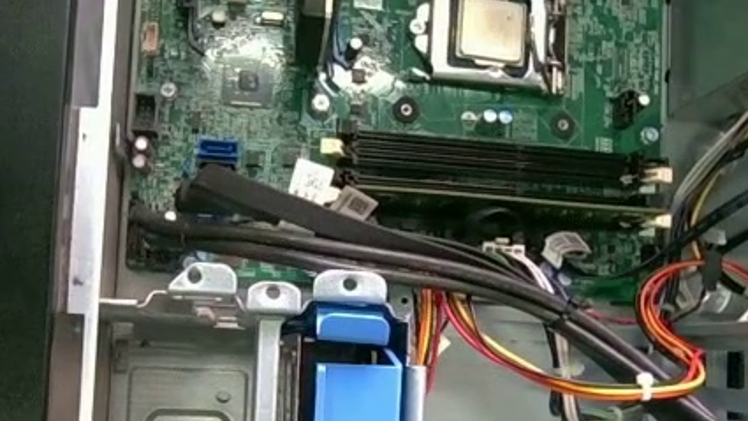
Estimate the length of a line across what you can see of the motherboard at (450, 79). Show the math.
Real span ≈ 24.6 cm
Opposite edges: (132, 79), (662, 79)
Span in pixels = 662 − 132 = 530 px
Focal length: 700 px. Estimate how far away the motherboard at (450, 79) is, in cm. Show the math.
Depth = focal length × real span / span in pixels = 700 × 24.6 / 530 = 32.5 cm
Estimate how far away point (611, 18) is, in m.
0.33
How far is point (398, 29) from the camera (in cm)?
31.5
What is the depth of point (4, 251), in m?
0.14
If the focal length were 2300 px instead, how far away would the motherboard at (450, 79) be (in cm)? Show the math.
Depth = focal length × real span / span in pixels = 2300 × 24.6 / 530 = 106.8 cm
